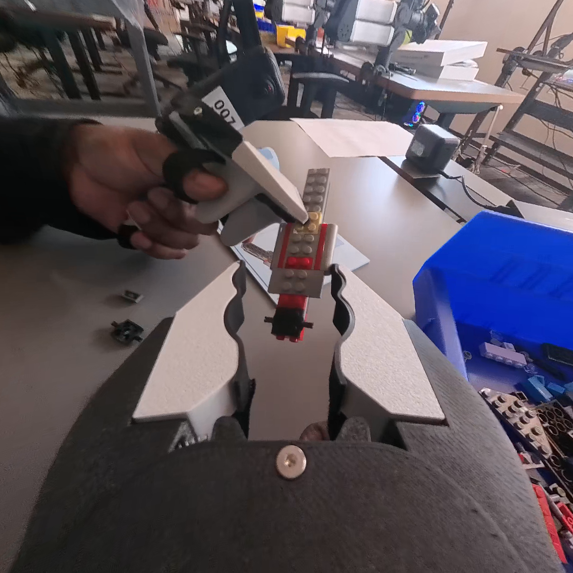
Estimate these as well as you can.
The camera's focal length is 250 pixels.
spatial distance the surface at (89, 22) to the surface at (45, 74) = 66.0 inches.
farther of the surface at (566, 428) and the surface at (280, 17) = The surface at (280, 17).
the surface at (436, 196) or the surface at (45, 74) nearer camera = The surface at (436, 196).
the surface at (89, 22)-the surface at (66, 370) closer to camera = The surface at (66, 370).
